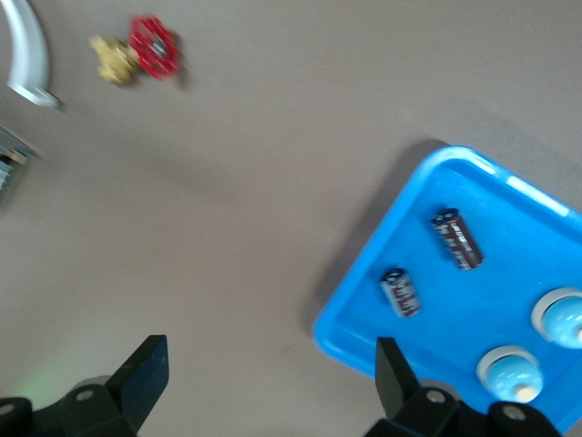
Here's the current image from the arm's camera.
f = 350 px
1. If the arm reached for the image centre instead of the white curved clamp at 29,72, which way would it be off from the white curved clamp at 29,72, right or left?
Right.
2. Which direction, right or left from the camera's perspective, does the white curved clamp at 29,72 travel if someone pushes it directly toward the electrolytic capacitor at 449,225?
Right.
